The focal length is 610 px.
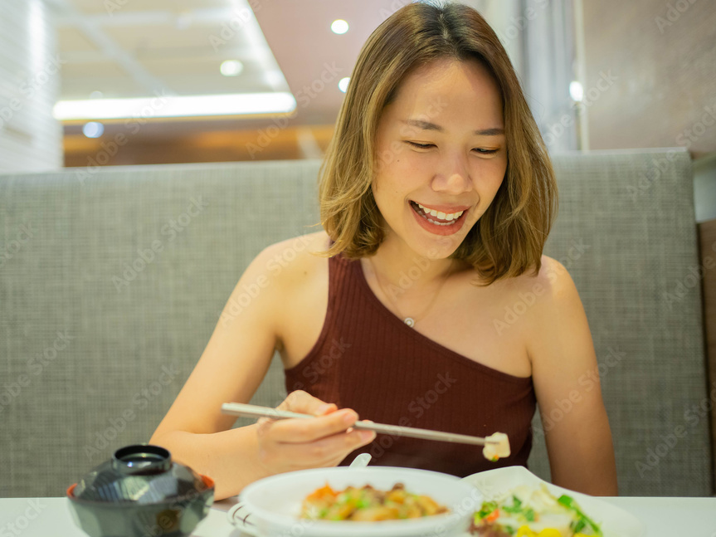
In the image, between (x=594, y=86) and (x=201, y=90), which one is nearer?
(x=594, y=86)

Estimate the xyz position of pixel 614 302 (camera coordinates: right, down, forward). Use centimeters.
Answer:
(64, 9, 155)

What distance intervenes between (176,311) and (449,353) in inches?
30.8

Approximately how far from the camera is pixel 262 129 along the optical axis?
7.66 m

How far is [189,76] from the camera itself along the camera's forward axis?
6532mm

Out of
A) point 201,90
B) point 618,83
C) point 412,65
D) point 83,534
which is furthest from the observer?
point 201,90

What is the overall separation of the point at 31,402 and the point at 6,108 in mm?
3103

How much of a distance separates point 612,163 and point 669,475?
792mm

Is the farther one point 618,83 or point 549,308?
point 618,83

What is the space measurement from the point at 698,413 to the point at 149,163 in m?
7.27

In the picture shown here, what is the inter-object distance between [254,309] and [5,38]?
379cm

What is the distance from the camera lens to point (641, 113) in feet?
5.67

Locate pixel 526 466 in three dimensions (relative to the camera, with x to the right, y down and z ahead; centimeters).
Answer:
(33, 39, 122)

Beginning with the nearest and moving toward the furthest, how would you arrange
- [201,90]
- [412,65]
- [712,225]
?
[412,65]
[712,225]
[201,90]

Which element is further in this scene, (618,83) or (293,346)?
(618,83)

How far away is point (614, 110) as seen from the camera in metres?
1.91

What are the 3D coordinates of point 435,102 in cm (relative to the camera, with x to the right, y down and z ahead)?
(13, -28, 102)

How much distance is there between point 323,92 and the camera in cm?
565

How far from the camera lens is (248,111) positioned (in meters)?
7.09

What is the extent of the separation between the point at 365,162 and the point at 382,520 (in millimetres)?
694

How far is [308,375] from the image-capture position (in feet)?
4.01

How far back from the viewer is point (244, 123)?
727 cm

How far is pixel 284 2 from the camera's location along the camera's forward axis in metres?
3.70
